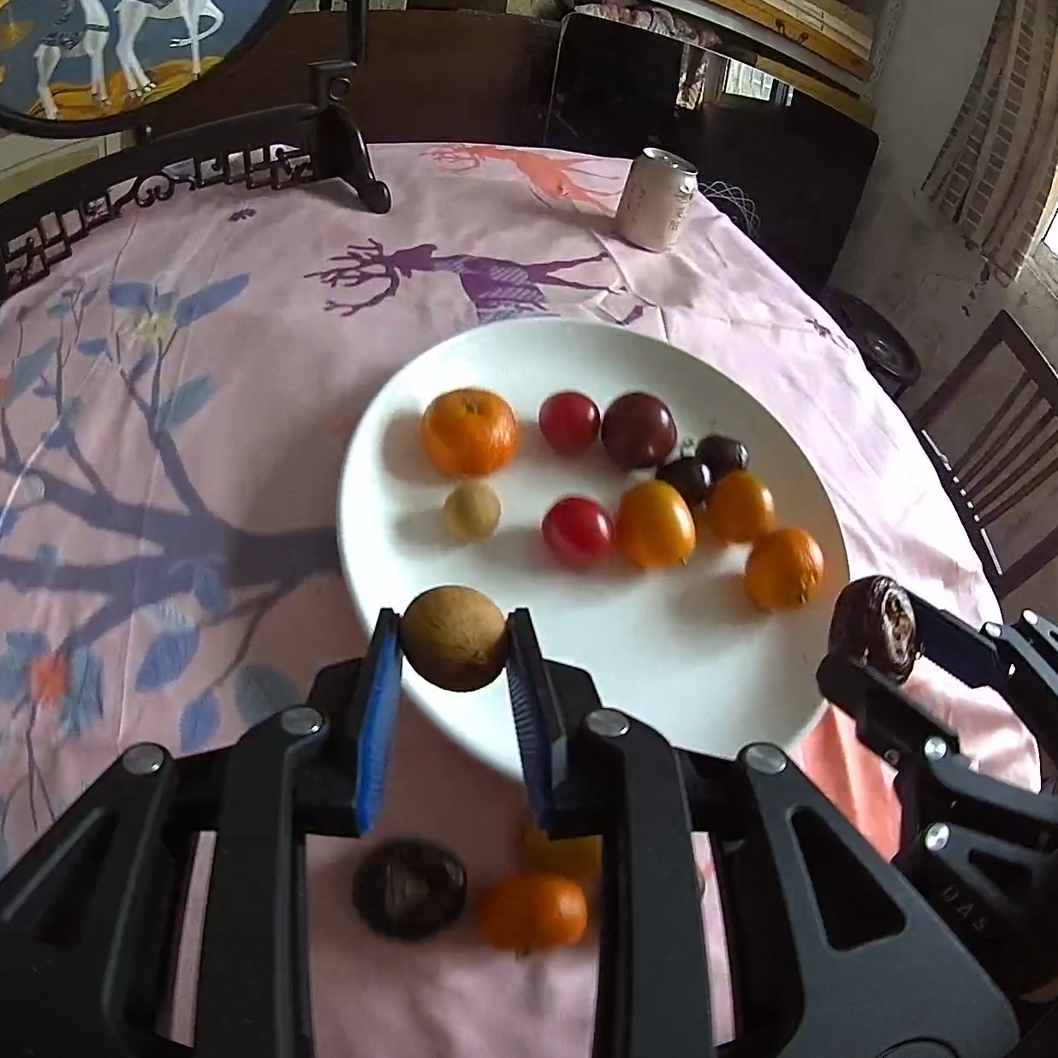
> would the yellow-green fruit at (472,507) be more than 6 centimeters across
no
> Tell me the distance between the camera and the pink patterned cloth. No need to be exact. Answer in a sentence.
The depth of the pink patterned cloth is 21 centimeters.
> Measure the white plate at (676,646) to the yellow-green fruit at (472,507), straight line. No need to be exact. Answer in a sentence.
The 3D distance between the white plate at (676,646) and the yellow-green fruit at (472,507) comes to 11 centimeters.
